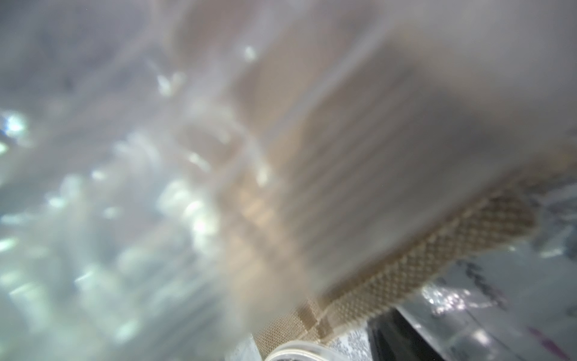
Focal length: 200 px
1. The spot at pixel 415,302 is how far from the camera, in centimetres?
Around 8.4 centimetres.
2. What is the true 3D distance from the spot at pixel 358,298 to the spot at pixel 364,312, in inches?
Best guess: 0.2 inches.
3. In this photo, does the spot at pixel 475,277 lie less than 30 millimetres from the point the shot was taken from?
nope
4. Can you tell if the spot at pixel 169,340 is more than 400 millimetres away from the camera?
nope
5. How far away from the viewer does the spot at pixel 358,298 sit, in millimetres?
Its depth is about 84 millimetres.
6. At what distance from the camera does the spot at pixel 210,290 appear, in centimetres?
The spot at pixel 210,290 sits about 19.5 centimetres away.
